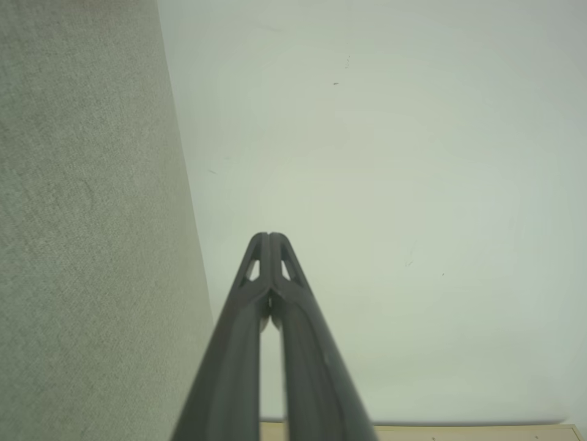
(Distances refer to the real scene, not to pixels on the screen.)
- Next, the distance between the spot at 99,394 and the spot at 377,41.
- I'd say 598 mm.
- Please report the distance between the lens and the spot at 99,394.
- Somewhere near 208 mm.
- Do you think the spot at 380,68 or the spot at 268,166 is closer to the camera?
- Closer: the spot at 380,68
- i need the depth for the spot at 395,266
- Close to 825 mm.
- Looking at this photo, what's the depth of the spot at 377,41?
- Somewhere near 510 mm.
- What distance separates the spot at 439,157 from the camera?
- Approximately 649 mm.
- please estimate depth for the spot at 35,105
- Depth: 132 mm.
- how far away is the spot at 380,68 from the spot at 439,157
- They're about 228 mm apart.
